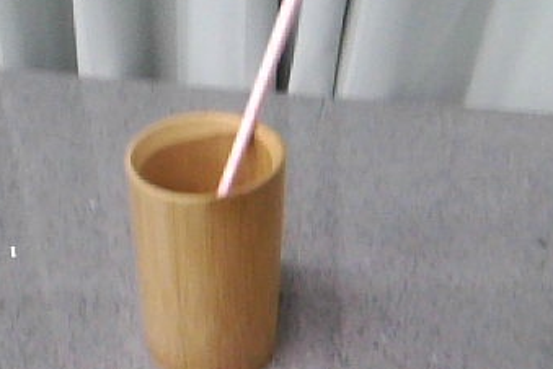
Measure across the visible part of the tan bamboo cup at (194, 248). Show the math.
Physical span ≈ 7.4 cm
Edge pixels: (136, 248), (279, 248)
Span in pixels = 279 − 136 = 143 px
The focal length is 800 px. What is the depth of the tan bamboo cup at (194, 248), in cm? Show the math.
Depth = focal length × physical span / span in pixels = 800 × 7.4 / 143 = 41.4 cm
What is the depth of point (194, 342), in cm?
42.9
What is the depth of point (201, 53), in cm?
73.7
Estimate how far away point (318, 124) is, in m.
0.684
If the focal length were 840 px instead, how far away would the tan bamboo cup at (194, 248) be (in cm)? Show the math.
Depth = focal length × physical span / span in pixels = 840 × 7.4 / 143 = 43.5 cm
